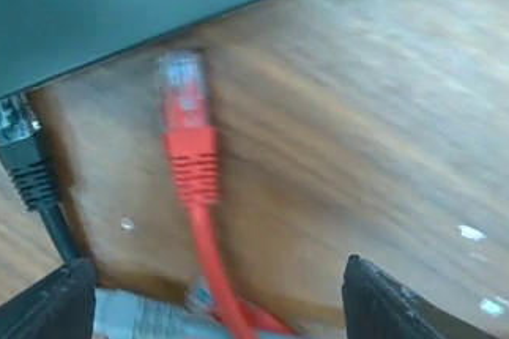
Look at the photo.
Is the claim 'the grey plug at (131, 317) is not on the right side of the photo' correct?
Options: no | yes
yes
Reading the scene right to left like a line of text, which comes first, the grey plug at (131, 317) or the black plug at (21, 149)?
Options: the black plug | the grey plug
the grey plug
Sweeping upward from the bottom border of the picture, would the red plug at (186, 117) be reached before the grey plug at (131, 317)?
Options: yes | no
no
